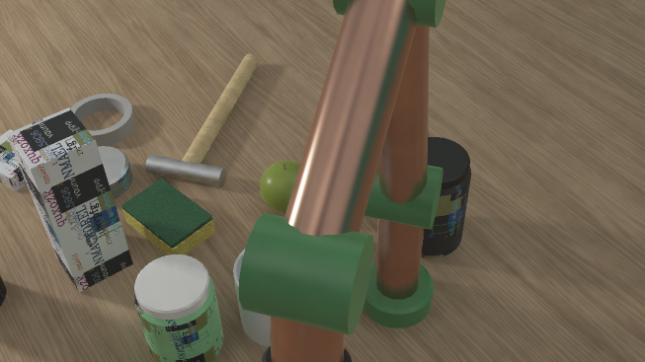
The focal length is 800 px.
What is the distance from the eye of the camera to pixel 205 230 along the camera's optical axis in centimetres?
101.3

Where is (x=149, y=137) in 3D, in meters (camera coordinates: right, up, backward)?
(-0.256, 0.064, -1.171)

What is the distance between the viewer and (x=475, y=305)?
0.94m

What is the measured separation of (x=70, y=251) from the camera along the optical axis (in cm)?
91.9

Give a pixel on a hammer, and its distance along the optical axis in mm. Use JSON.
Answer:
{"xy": [206, 136], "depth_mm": 1133}

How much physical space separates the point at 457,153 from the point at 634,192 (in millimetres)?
293

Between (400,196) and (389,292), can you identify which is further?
(389,292)

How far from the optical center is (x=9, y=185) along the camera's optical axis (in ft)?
3.60

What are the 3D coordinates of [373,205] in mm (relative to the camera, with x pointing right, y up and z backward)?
(51, -25, -799)

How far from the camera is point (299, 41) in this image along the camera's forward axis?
1.33 metres

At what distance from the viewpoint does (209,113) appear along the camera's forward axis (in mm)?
1176

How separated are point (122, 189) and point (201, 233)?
5.82 inches

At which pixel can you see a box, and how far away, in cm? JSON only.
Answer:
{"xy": [72, 196], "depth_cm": 87.4}

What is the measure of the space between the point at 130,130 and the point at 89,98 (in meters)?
0.09

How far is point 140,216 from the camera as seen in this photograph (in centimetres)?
101.2

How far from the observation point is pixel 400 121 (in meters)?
0.66

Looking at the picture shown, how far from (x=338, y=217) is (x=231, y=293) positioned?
502mm

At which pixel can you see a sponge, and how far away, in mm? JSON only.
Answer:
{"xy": [168, 218], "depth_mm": 1008}
